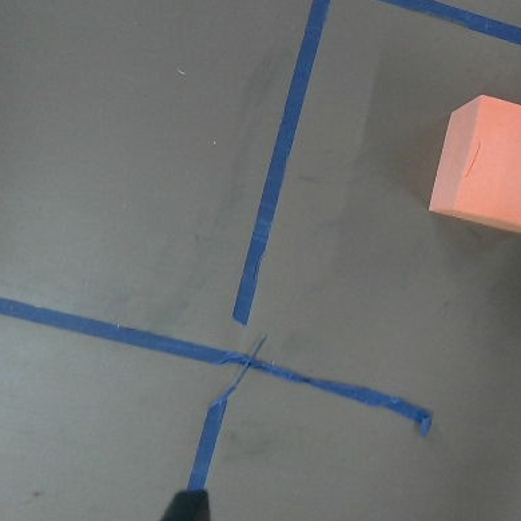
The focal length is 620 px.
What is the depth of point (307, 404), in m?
0.395
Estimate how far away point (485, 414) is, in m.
0.407
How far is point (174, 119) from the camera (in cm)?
36.8
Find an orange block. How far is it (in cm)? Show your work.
Pixel: (508, 155)
Edges: (491, 224), (519, 106)
Span in the image = √((519 − 491)² + (224 − 106)²) = 121 px
Actual span ≈ 6.4 cm
Depth = focal length × actual span / span in the image = 620 × 6.4 / 121 = 32.8 cm
